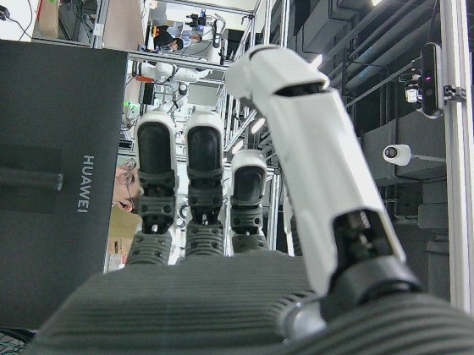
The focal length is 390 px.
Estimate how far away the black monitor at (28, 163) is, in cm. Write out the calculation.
True span ~ 52.9 cm
Edge pixels: (11, 325), (42, 43)
Span in pixels = sqrt((42 - 11)**2 + (325 - 43)**2) = 284 px
Depth = focal length * true span / span in pixels = 390 * 52.9 / 284 = 72.6 cm
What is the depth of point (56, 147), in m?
0.740
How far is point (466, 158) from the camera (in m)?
0.636
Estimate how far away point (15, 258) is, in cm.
71.1
